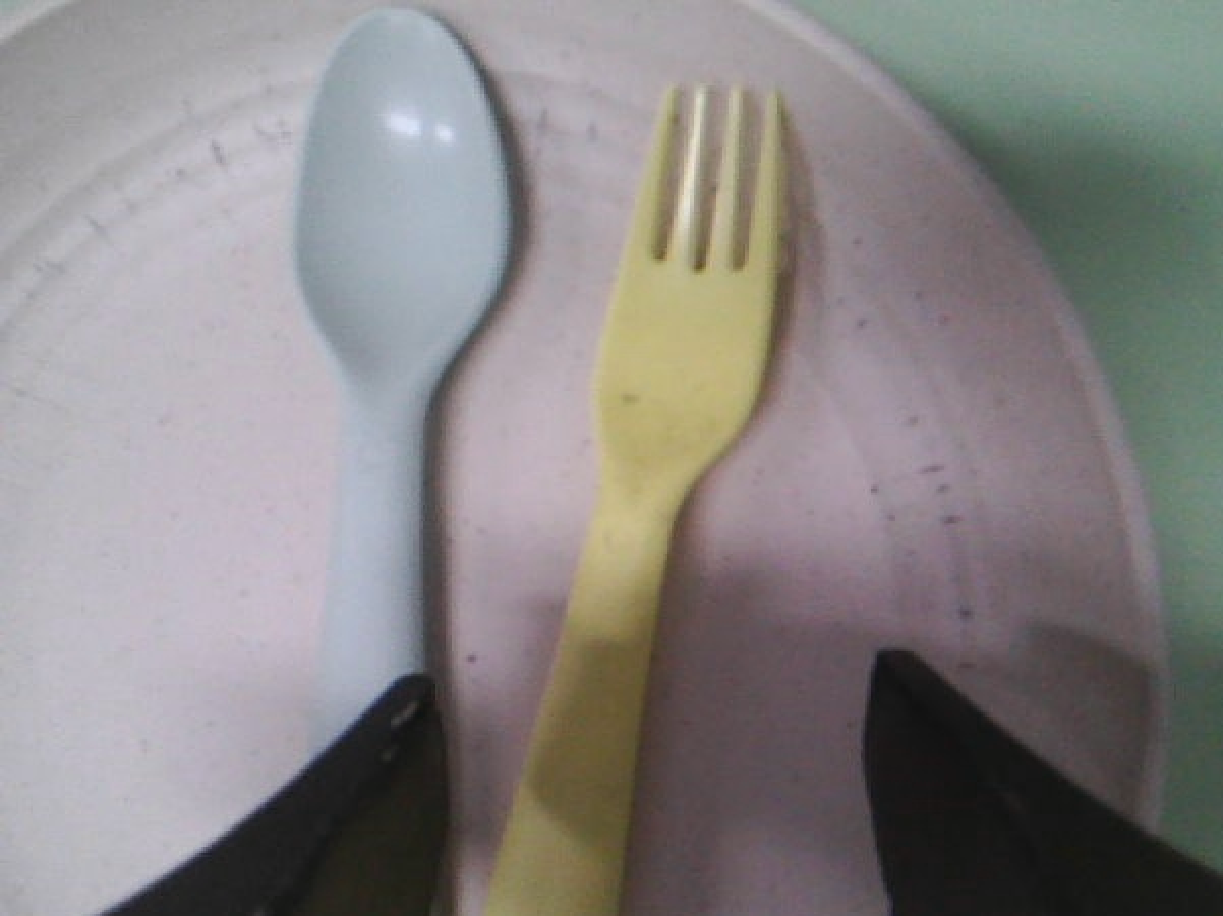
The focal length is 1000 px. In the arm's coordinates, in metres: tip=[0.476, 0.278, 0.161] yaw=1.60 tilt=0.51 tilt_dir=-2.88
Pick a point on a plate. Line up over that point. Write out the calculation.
Plate: pixel (928, 493)
Spot straight below the gripper: (695, 712)
Error right in the picture ≈ 0.035 m
Error up in the picture ≈ 0.031 m
Picture right, in the arm's axes = (cos(yaw), sin(yaw)) = (cos(1.60), sin(1.60)) = (-0.029, 1.000)
Picture up, in the arm's axes = (-sin(yaw), cos(yaw)) = (-1.000, -0.029)
Move = error right · picture right + error up · picture up = 0.035 · (-0.029, 1.000) + 0.031 · (-1.000, -0.029) = (-0.032, 0.034) m
Goal = tip + move = (0.476, 0.278) + (-0.032, 0.034) = (0.444, 0.312) m
Distance to move = √((-0.032)² + 0.034²) = 0.047 m
Lined up already (within 0.02 m)? 0.047 ≥ 0.02, so no
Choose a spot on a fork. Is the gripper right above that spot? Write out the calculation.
Fork: pixel (688, 320)
Spot straight below the gripper: (695, 712)
Error right in the picture ≈ 0.002 m
Error up in the picture ≈ 0.056 m
Picture right, in the arm's axes = (cos(yaw), sin(yaw)) = (cos(1.60), sin(1.60)) = (-0.029, 1.000)
Picture up, in the arm's axes = (-sin(yaw), cos(yaw)) = (-1.000, -0.029)
Move = error right · picture right + error up · picture up = 0.002 · (-0.029, 1.000) + 0.056 · (-1.000, -0.029) = (-0.056, 0.000) m
Goal = tip + move = (0.476, 0.278) + (-0.056, 0.000) = (0.420, 0.278) m
Distance to move = √((-0.056)² + 0.000²) = 0.056 m
Lined up (within 0.02 m)? 0.056 ≥ 0.02, so no
